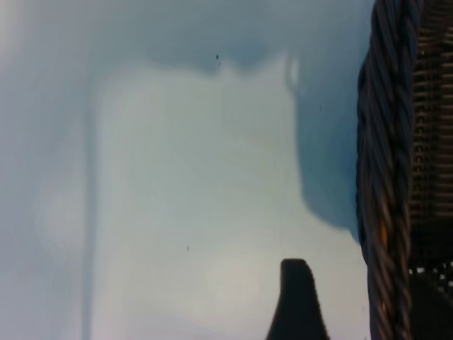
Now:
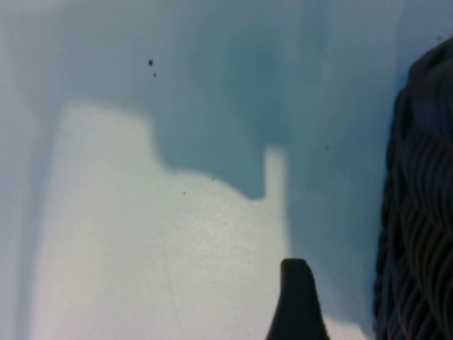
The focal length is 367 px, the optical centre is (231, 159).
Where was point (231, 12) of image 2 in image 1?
[248, 32]
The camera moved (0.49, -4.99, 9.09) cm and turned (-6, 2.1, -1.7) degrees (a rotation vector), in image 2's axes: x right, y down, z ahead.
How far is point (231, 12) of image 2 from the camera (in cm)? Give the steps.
Same point in image 1: (248, 32)
Lens distortion: small
Corrected for the turn = (248, 32) rotated by (6, -2.1, 1.7) degrees = (239, -12)
Disparity in y = -12 - 12 = -24 px
Pixels from centre = -12 - 159 = -171 px
Depth = (focal length * move down - pixels from centre * move ahead) / disparity = (367 * (-4.99) - (-171) * 9.09) / (-24) = (-1831.33 - (-1554.39)) / (-24) = -276.94 / (-24) = 11.5 cm
